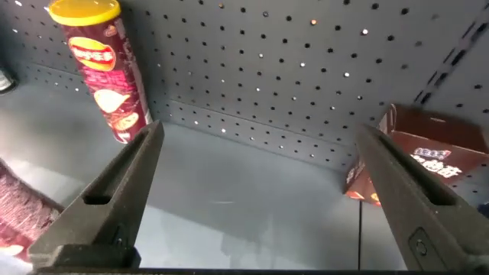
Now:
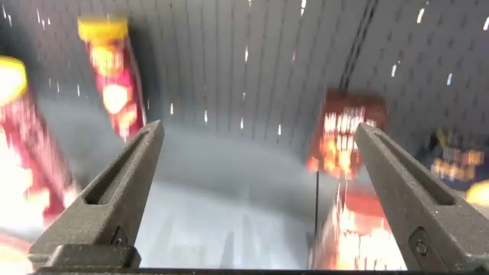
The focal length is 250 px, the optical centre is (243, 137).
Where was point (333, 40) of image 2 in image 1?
[419, 39]
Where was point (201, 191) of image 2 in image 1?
[215, 223]
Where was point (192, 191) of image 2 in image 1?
[203, 222]
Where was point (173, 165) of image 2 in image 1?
[181, 184]
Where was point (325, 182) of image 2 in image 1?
[371, 219]
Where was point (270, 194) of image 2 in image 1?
[301, 232]
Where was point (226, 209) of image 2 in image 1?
[245, 252]
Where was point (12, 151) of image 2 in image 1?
out of view
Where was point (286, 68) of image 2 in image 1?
[338, 72]
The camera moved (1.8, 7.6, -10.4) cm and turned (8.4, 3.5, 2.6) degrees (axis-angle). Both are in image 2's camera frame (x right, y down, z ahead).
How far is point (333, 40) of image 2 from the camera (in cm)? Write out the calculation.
Match in image 1: (419, 39)
Lens distortion: small
With the camera's turn undone = (419, 39) rotated by (-8.4, -3.5, -2.6) degrees = (386, 75)
Disparity in x = 386 − 333 = 53 px
Pixels from centre = 386 − 243 = 143 px
Depth = (focal length × move right − pixels from centre × move ahead) ÷ disparity = (250 × 1.8 − 143 × (-10.4)) ÷ 53 = (450 − (-1487.2)) ÷ 53 = 1937.2 ÷ 53 = 36.6 cm
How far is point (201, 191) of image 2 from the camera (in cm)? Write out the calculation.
Match in image 1: (215, 223)
Lens distortion: small
With the camera's turn undone = (215, 223) rotated by (-8.4, -3.5, -2.6) degrees = (202, 269)
Disparity in y = 269 − 191 = 78 px
Pixels from centre = 269 − 137 = 132 px
Depth = (focal length × move down − pixels from centre × move ahead) ÷ disparity = (250 × 7.6 − 132 × (-10.4)) ÷ 78 = (1900 − (-1372.8)) ÷ 78 = 3272.8 ÷ 78 = 42.0 cm
